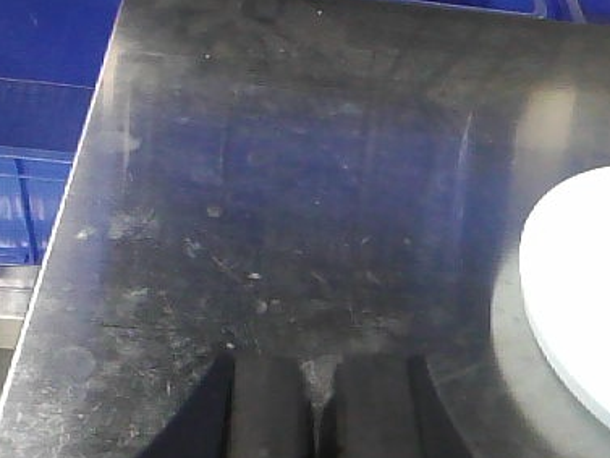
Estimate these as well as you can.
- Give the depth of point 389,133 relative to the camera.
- Point 389,133 sits about 17.6 inches away.
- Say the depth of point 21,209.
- 31.4 inches, roughly.
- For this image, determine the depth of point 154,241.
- Maybe 14.7 inches.
